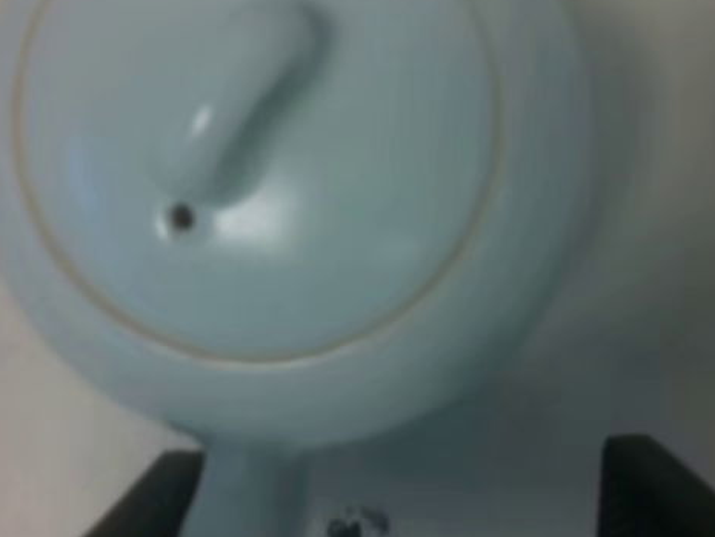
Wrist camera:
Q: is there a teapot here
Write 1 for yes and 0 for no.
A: 1
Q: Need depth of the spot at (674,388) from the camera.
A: 154 mm
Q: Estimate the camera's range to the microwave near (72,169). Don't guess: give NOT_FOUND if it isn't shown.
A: NOT_FOUND
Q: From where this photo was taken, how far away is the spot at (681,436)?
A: 153 mm
